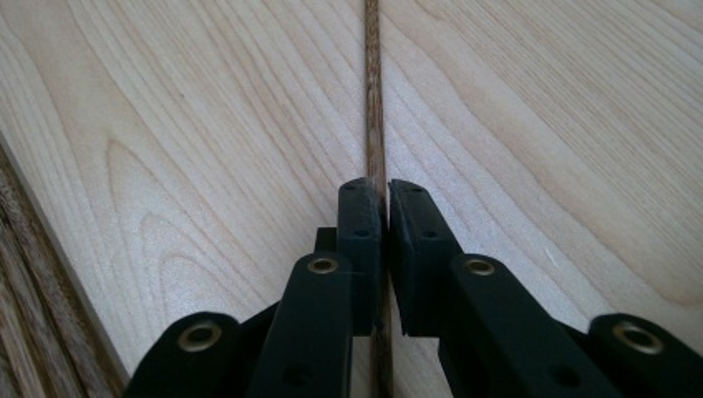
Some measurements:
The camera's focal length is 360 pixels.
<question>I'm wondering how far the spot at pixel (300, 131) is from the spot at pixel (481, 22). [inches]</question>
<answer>3.4 in.</answer>
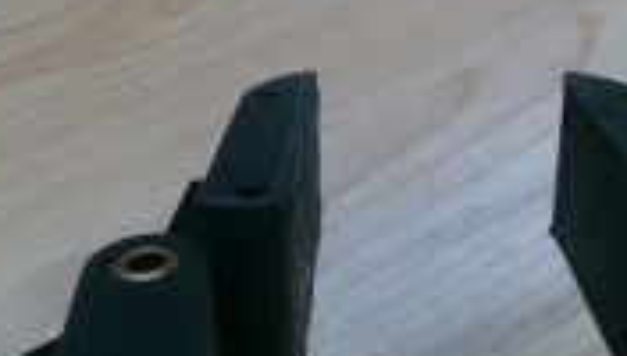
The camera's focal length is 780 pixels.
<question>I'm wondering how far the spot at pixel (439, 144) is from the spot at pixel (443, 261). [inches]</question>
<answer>1.0 in.</answer>
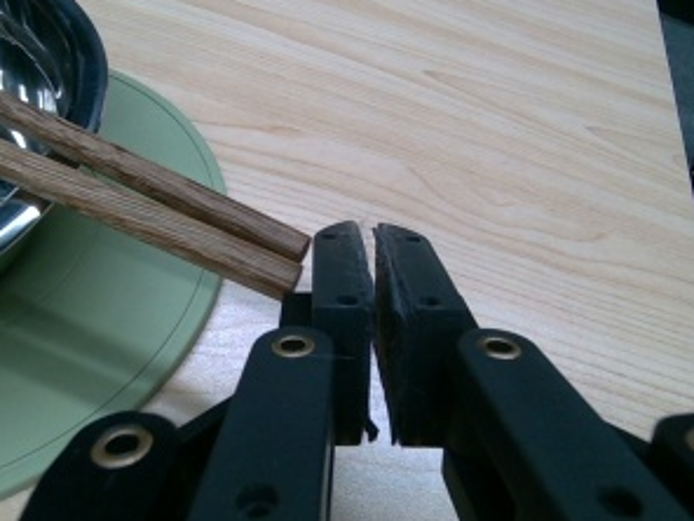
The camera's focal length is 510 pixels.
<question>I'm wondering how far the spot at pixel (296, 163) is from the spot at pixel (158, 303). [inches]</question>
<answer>2.9 in.</answer>
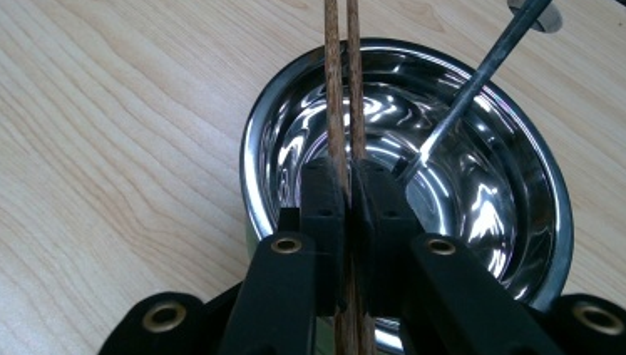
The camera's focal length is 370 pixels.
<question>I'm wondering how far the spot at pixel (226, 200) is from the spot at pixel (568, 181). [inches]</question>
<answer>8.1 in.</answer>
